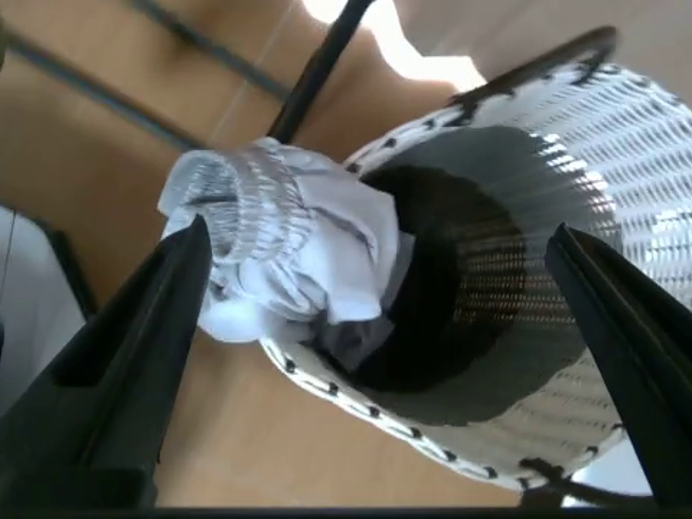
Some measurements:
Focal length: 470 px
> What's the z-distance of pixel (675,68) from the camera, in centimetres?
63.0 cm.
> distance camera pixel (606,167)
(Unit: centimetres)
54.0 cm.
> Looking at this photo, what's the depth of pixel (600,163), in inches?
21.3 in.
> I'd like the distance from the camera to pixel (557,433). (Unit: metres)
0.424 m.
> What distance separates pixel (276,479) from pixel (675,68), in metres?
0.843 m.
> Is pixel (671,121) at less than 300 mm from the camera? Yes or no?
No.
